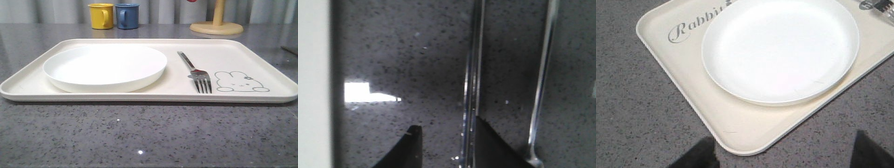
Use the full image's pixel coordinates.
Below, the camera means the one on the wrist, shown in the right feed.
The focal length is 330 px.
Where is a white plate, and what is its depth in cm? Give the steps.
Location: (779, 45)
Edge pixels: (701, 47), (858, 47)
Size in pixels = 858 − 701 = 157 px
Real size ≈ 18.1 cm
Depth = focal length × real size / size in pixels = 330 × 18.1 / 157 = 38.0 cm
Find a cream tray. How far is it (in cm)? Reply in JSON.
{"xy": [693, 40], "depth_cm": 42.4}
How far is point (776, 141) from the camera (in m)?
0.322
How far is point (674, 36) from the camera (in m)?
0.430
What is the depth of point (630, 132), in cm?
35.0
